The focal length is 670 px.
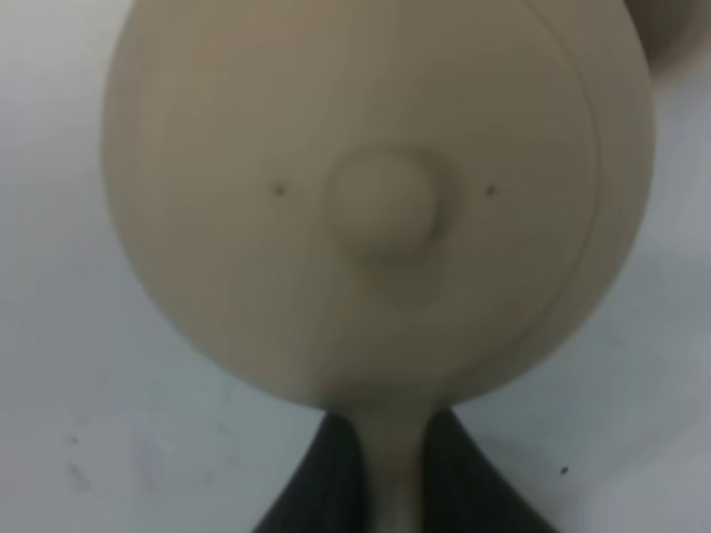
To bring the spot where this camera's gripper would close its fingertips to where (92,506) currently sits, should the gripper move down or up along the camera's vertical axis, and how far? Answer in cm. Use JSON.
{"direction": "down", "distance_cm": 5.2}

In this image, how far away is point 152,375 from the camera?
0.220 meters

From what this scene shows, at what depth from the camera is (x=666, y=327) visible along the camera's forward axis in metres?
0.244

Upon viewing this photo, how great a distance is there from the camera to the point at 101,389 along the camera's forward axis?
0.717ft

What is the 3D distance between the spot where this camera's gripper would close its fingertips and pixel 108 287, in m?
0.121

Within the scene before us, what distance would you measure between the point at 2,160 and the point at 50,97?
23 millimetres

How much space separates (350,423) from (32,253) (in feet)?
0.444

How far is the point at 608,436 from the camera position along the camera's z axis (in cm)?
25.7

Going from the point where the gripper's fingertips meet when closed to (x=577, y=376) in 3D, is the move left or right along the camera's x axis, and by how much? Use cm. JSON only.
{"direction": "right", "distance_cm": 7.6}

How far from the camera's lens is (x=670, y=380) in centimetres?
25.2

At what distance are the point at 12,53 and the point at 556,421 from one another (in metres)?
0.212

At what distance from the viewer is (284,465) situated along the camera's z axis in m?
0.238

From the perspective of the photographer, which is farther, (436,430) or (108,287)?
(108,287)

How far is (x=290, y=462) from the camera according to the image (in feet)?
0.782

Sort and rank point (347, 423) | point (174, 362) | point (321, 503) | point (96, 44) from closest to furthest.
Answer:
1. point (321, 503)
2. point (347, 423)
3. point (96, 44)
4. point (174, 362)

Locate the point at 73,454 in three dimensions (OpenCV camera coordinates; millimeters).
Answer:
(-93, 62, 225)

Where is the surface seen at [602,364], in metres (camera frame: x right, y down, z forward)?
(0.088, 0.035, 0.245)

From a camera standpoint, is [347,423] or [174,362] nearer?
[347,423]

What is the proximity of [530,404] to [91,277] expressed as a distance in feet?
0.510

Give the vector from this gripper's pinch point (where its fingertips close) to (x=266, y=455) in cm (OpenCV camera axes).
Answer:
(-3.4, 3.6, 11.6)

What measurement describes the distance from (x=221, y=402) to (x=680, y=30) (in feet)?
0.585

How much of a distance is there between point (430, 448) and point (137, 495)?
0.165 metres

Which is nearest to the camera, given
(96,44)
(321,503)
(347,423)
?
(321,503)

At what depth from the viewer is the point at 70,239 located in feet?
0.663

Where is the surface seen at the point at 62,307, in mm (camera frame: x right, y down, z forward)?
(-90, 12, 208)

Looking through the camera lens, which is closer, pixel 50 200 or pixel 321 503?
pixel 321 503

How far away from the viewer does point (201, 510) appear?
239 mm
